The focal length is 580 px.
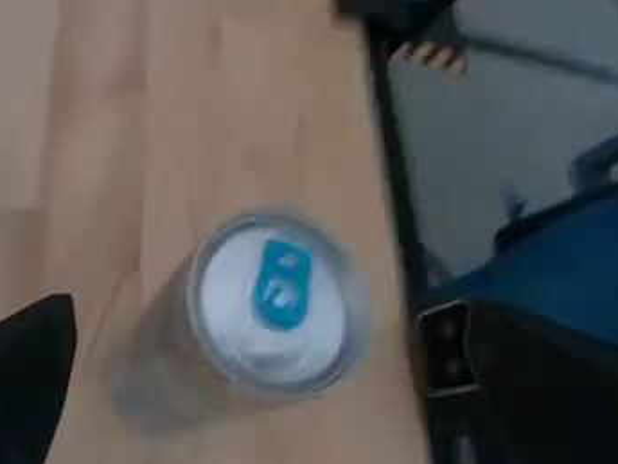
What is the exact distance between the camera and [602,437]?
0.080m

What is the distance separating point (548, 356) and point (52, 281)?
227mm

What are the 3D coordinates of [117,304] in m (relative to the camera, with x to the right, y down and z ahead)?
(-0.091, 0.035, 0.267)

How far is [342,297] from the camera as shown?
0.537 feet

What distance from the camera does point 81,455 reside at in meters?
0.236

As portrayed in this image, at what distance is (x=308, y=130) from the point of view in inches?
14.17

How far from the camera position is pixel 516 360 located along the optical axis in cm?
9.7

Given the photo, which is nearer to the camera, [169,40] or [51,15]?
[51,15]

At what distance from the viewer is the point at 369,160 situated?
0.372 meters

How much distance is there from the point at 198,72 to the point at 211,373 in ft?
0.765

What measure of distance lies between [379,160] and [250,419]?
182 millimetres

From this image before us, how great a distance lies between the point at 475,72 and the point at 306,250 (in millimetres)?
1891

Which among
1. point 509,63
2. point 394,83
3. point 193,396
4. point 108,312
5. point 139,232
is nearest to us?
point 193,396

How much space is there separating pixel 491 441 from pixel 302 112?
0.685 feet

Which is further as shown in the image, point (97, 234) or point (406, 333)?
point (406, 333)

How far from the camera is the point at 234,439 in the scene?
0.883 ft

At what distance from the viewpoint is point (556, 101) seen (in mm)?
2049

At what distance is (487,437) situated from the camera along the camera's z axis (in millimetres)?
293

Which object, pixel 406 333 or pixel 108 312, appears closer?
pixel 108 312

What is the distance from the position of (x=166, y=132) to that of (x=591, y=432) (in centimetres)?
27.2

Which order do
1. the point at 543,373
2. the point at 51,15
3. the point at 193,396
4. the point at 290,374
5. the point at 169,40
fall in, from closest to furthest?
1. the point at 543,373
2. the point at 290,374
3. the point at 193,396
4. the point at 51,15
5. the point at 169,40

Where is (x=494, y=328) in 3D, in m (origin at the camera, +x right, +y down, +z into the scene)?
(0.031, 0.016, 0.103)

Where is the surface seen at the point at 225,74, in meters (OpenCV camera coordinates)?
(-0.051, -0.095, 0.348)
